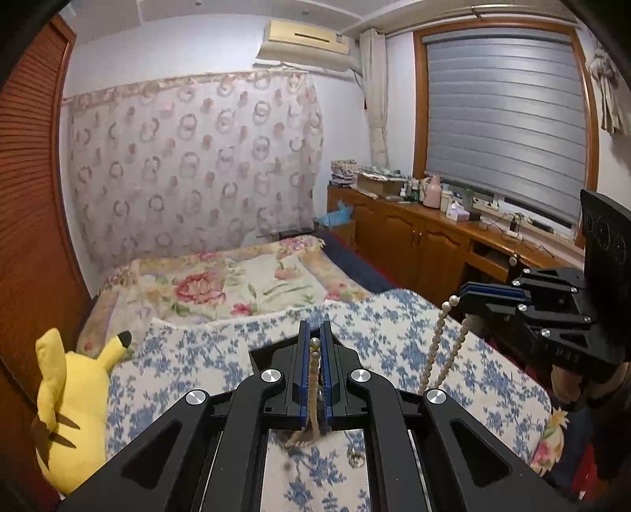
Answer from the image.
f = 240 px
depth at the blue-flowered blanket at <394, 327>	45.8 centimetres.
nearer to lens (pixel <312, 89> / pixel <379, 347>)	Pixel <379, 347>.
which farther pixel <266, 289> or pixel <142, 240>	Pixel <142, 240>.
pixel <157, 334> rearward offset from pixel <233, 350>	27.2 centimetres.
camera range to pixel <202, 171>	172.8 centimetres.
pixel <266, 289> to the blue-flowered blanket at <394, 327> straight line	73.6 centimetres.
